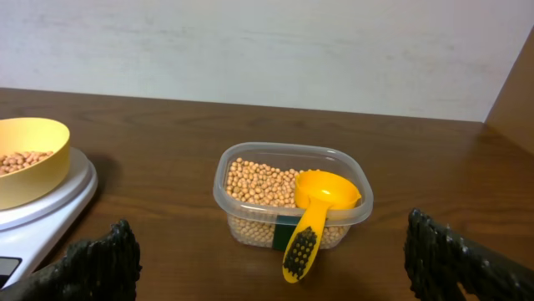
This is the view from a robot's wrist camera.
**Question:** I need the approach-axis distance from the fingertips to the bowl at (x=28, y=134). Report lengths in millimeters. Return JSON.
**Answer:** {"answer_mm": 219}

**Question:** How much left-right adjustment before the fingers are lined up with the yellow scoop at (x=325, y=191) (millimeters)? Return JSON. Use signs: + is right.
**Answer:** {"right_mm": 67}

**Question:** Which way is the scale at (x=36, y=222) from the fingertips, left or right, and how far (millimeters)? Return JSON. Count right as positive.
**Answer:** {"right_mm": -228}

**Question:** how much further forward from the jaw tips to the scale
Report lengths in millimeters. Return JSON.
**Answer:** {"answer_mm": 138}

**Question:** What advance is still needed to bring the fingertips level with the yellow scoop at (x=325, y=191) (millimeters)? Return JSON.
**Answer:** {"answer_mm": 182}

